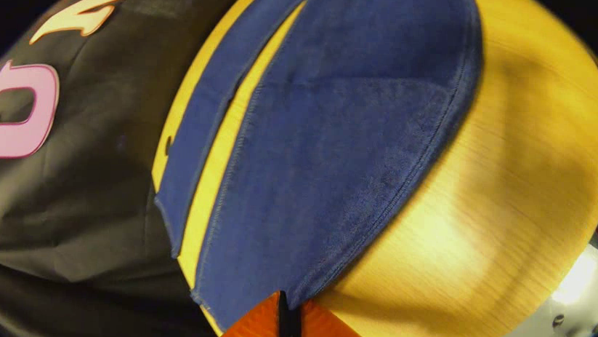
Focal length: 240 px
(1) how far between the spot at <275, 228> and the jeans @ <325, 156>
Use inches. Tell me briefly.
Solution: The straight-line distance between the spot at <275, 228> and the jeans @ <325, 156> is 3.1 in.
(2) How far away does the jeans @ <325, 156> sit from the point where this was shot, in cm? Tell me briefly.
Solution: The jeans @ <325, 156> sits 16.4 cm from the camera.
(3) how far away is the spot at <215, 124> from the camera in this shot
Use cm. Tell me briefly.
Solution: The spot at <215, 124> has a depth from the camera of 32.5 cm.
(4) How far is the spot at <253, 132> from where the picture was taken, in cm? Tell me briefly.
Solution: Along the camera's viewing axis, the spot at <253, 132> is 23.4 cm out.
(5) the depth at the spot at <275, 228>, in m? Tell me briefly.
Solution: The spot at <275, 228> appears at a camera distance of 0.182 m.
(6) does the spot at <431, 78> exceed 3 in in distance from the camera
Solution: yes
